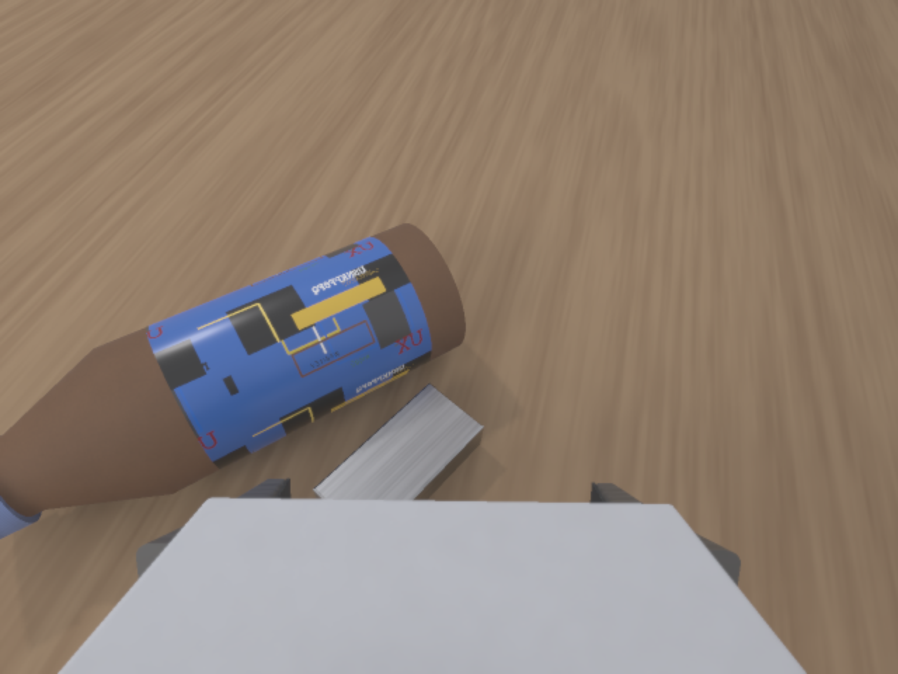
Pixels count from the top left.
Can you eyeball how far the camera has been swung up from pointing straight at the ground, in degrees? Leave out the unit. 36
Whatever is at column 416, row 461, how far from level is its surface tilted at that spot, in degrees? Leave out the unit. 0
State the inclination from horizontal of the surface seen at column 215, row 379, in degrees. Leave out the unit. 34
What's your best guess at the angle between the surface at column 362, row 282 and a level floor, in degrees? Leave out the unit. 14
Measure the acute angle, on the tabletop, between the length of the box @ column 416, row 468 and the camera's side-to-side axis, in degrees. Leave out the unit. 48
